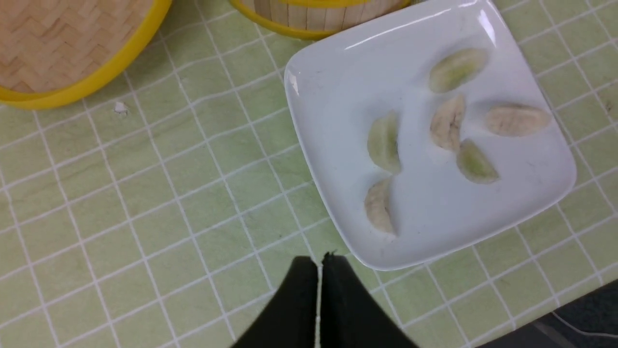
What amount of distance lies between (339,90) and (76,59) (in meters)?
0.247

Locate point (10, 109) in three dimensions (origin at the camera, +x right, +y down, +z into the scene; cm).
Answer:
(-29.7, -6.9, 43.2)

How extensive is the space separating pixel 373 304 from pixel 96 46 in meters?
0.399

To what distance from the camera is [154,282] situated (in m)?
0.403

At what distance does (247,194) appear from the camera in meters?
0.422

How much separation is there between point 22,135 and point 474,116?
1.467 feet

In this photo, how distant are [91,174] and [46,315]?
0.440ft

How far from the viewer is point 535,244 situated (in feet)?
1.384

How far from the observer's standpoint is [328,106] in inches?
17.20

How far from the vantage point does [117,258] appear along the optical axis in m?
0.407

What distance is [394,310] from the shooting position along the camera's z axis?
1.328 feet

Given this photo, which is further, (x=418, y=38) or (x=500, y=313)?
(x=418, y=38)

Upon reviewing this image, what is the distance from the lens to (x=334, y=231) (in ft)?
1.366

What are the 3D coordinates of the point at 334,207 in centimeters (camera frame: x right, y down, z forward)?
(2.2, 2.6, 40.7)

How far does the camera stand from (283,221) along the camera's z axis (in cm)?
41.7

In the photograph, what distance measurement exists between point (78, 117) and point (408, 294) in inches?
14.28

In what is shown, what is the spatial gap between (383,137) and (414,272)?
0.428 ft

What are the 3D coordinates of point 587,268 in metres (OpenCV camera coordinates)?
(0.264, 0.085, 0.418)

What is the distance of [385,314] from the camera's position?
8.5 centimetres
